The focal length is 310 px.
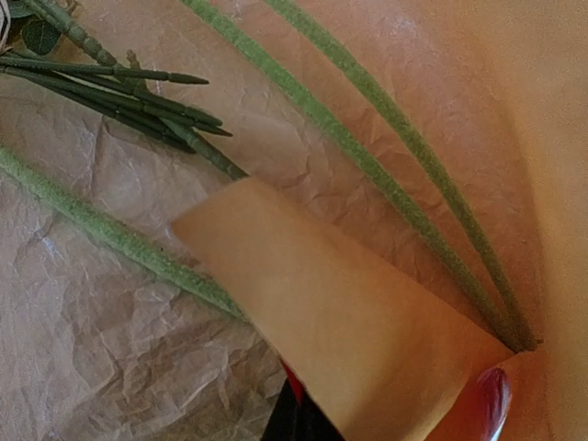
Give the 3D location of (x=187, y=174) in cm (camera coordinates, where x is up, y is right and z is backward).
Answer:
(1.8, -3.8, -9.9)

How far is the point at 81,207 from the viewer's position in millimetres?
85

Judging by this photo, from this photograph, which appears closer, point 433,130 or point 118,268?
point 118,268

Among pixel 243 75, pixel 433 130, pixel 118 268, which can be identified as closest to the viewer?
pixel 118 268

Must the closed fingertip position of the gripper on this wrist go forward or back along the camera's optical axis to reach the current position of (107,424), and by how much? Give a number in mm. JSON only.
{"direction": "back", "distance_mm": 20}

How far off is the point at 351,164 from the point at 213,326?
79 millimetres

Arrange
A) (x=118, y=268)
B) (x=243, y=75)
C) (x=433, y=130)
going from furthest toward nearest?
(x=433, y=130), (x=243, y=75), (x=118, y=268)

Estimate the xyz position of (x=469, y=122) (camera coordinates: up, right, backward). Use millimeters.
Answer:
(61, 100, -156)

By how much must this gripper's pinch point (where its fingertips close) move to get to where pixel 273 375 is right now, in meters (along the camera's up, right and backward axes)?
(0.004, -0.010, -0.003)

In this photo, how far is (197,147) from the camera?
0.328 feet

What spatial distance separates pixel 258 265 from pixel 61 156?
0.080 meters

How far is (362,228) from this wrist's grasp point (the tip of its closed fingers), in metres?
0.062

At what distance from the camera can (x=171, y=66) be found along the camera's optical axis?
0.339ft

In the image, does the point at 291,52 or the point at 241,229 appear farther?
the point at 291,52

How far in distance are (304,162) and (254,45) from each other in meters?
0.058

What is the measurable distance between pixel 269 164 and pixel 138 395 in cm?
9.1

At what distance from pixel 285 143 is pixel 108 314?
0.086 meters

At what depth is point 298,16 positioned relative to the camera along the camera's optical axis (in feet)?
0.422

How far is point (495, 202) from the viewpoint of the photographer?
151mm

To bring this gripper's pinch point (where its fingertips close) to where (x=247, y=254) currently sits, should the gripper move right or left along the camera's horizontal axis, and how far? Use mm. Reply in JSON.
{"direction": "left", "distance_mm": 17}

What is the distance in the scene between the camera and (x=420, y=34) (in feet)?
0.517

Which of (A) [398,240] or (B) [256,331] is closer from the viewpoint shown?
(B) [256,331]

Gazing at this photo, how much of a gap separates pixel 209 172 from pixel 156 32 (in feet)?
0.230

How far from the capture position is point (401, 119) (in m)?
0.136

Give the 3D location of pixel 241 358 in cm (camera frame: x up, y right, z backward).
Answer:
(-4.3, -1.9, -9.3)

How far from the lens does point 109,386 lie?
0.253 feet

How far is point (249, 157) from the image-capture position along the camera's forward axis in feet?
0.351
